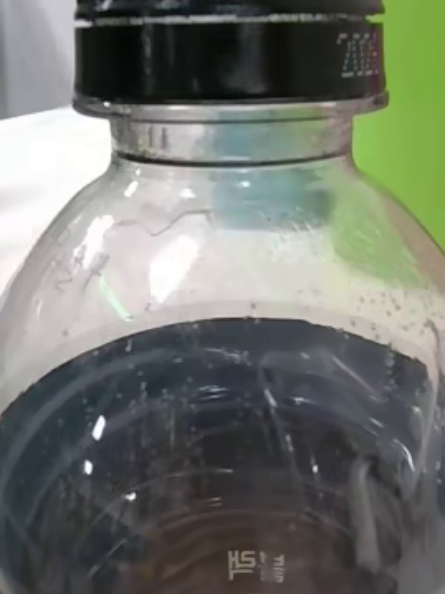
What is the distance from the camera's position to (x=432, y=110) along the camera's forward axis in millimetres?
373

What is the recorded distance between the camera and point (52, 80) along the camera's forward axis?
1.309m

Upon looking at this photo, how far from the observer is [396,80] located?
377 millimetres

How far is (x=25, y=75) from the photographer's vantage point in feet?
4.686

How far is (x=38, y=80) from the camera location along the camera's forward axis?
136.9 cm

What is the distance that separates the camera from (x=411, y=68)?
0.369m
